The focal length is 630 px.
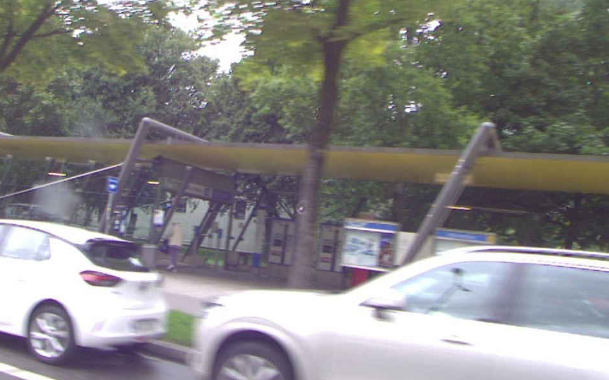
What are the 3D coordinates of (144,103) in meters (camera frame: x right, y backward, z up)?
(-10.31, -40.16, 5.38)

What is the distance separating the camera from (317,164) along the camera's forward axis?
328 inches

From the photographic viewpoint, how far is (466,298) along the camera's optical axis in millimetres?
4666

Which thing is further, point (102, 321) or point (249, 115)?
point (249, 115)

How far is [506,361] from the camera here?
455 centimetres

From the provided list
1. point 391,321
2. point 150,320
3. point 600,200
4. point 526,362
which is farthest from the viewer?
point 600,200

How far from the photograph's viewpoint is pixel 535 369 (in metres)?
4.49

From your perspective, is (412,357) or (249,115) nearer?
(412,357)

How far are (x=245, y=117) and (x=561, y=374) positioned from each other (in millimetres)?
32383

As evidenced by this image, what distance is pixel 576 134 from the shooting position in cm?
2034

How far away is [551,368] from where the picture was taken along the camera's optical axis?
446 cm

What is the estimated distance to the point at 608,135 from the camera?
20151mm

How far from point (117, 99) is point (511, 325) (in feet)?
121

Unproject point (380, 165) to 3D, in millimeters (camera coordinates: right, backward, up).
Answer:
(1930, -17497, 585)

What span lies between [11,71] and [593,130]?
16.2 meters

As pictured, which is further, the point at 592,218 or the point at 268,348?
the point at 592,218

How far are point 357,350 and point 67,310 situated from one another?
3.15 meters

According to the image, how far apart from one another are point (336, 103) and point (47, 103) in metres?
23.6

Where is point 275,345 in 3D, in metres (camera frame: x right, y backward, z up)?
(-0.24, -5.19, -1.23)

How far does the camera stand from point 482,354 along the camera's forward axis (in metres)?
4.59

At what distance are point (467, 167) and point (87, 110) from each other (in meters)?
23.8

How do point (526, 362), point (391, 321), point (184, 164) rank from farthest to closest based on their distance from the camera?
1. point (184, 164)
2. point (391, 321)
3. point (526, 362)

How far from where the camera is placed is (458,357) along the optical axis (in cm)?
466
